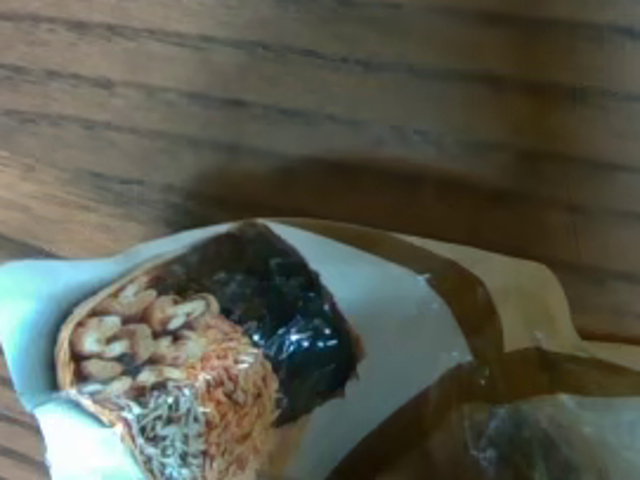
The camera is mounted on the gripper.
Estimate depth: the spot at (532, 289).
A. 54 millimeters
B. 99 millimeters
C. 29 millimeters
B
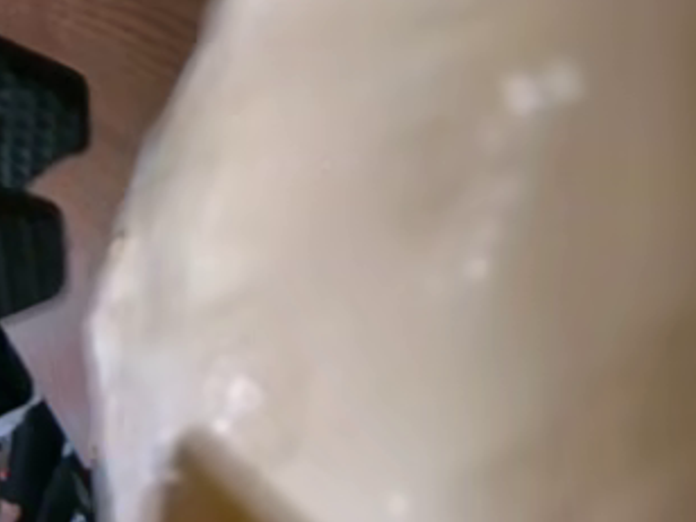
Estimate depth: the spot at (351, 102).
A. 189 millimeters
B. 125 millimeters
B
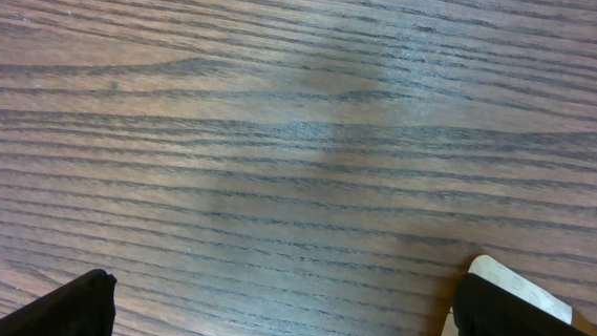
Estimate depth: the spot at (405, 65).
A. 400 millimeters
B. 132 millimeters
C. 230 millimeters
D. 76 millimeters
B
